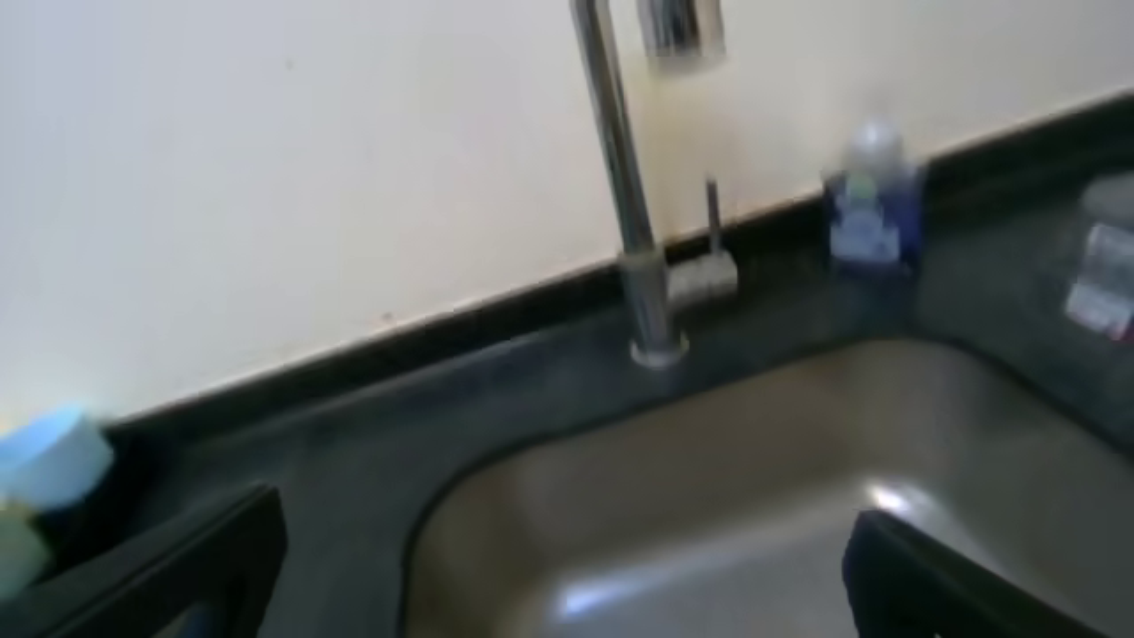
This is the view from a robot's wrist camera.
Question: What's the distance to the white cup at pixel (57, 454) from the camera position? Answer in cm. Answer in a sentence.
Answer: The white cup at pixel (57, 454) lies at roughly 43.6 cm from the camera.

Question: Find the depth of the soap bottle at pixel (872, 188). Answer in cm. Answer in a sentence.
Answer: The photo places the soap bottle at pixel (872, 188) at a depth of 44.6 cm.

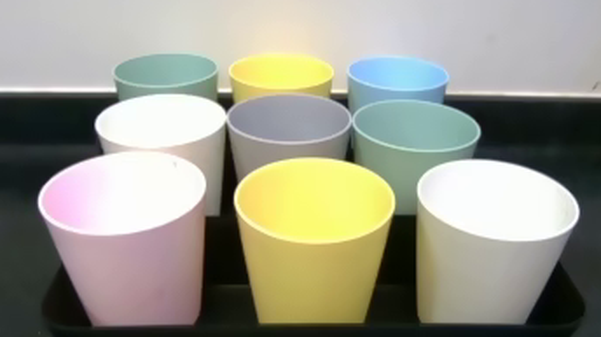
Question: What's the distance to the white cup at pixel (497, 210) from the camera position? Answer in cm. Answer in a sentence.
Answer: The white cup at pixel (497, 210) lies at roughly 31.0 cm from the camera.

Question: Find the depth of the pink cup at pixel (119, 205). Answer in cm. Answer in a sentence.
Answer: The photo places the pink cup at pixel (119, 205) at a depth of 29.8 cm.

